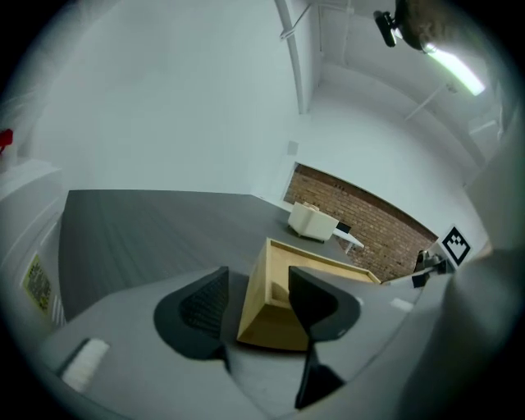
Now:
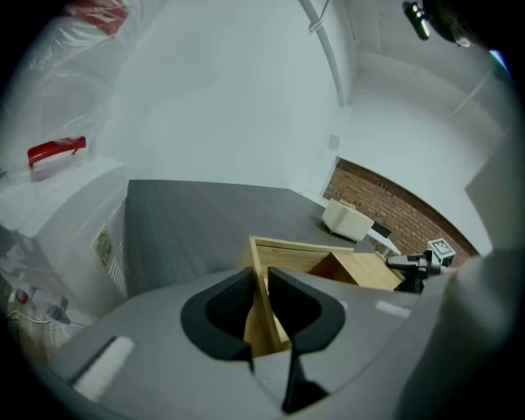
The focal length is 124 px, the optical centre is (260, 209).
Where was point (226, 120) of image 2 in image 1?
[183, 118]
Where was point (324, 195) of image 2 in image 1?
[285, 199]
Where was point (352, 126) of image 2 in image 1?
[309, 133]
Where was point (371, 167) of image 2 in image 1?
[327, 171]
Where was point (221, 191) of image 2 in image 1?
[176, 200]
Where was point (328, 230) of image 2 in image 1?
[296, 234]
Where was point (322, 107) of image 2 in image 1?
[283, 113]
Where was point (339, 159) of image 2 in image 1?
[297, 164]
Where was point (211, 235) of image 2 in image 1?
[163, 260]
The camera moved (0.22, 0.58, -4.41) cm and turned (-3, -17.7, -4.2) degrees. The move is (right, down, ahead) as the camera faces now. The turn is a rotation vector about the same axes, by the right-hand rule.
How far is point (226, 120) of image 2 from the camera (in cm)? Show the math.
In image 1: (183, 118)
Lens distortion: too large to triangulate
Depth by eye ~ 43.1 cm
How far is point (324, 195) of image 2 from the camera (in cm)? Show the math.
In image 1: (285, 199)
Lens distortion: small
Corrected for the turn = (285, 199) rotated by (3, 17.7, 4.2) degrees = (330, 194)
Parallax in x = 330 - 324 = 6 px, too small to triangulate
Depth by eye ~ 168.4 cm
